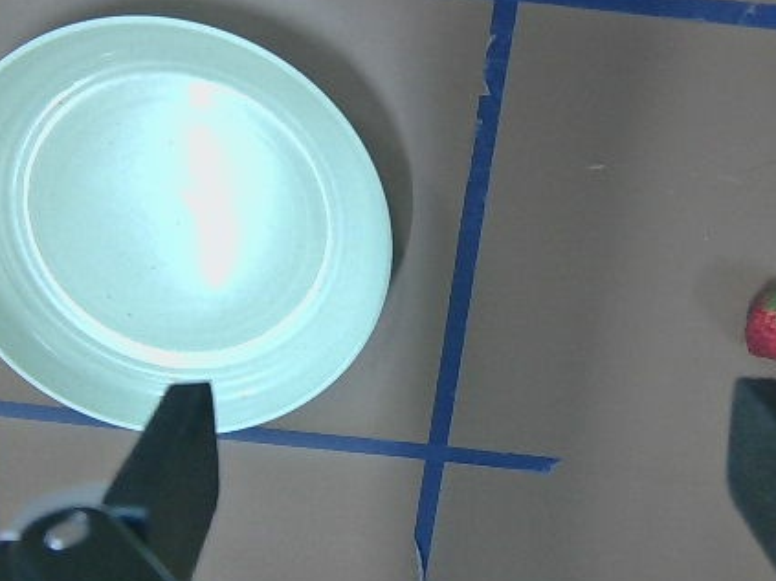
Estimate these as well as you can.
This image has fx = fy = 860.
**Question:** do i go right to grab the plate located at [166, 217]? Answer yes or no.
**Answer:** no

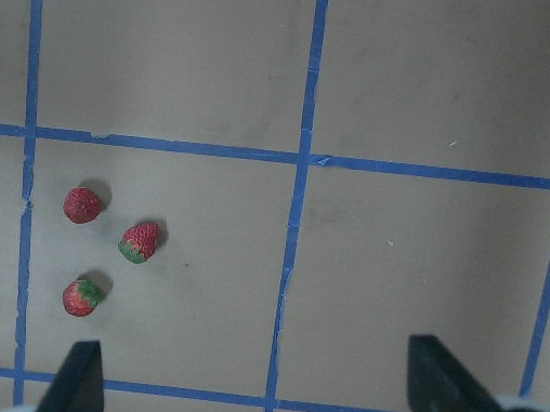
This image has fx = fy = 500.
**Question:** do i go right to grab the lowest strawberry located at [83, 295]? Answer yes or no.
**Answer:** no

